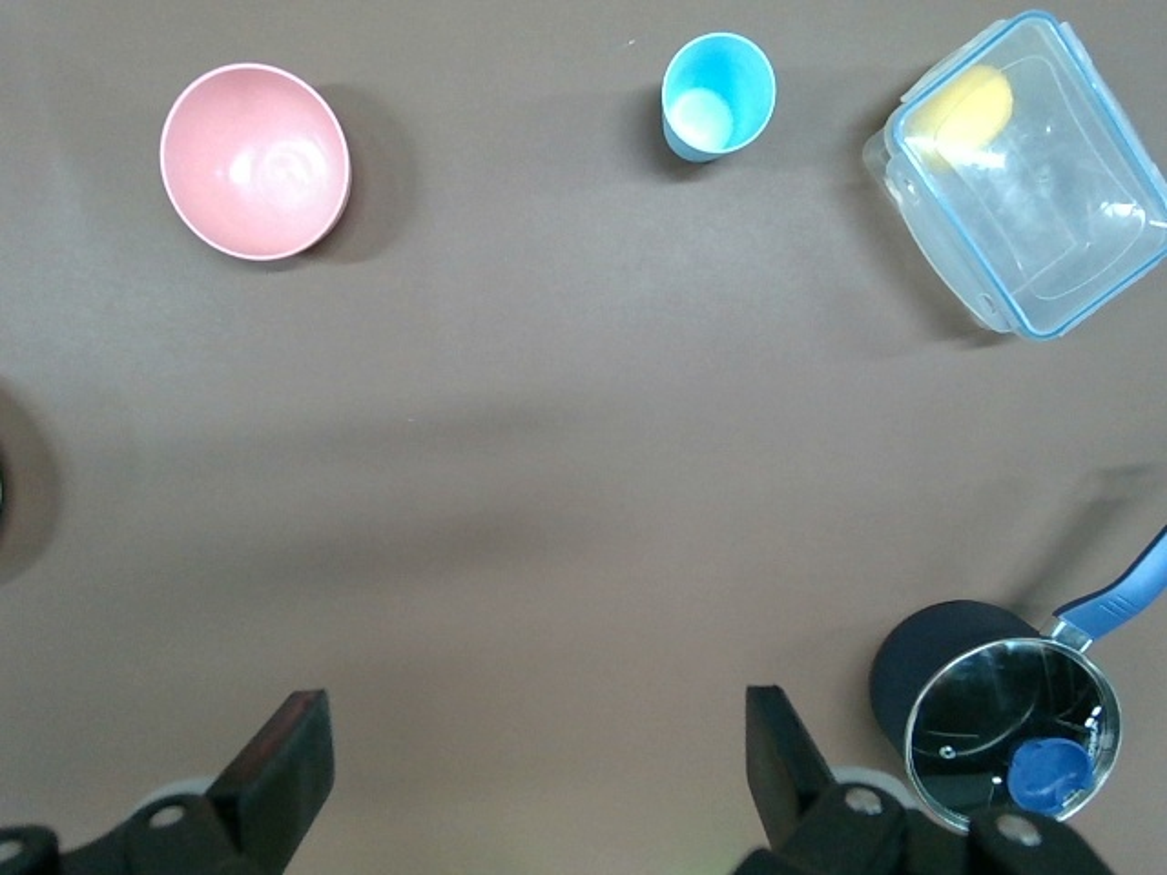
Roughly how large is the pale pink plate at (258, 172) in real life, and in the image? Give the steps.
True size ~ 13.8 cm
Opposite edges: (190, 226), (320, 96)
Size in pixels = sqrt((320 - 190)**2 + (226 - 96)**2) = 184 px
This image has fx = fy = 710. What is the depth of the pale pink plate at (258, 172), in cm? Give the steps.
Depth = focal length * true size / size in pixels = 710 * 13.8 / 184 = 53.2 cm
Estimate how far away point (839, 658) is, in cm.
63.1
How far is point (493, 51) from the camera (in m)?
0.540
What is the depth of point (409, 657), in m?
0.626
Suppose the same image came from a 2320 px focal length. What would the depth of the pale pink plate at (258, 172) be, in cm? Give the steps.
Depth = focal length * true size / size in pixels = 2320 * 13.8 / 184 = 174.0 cm
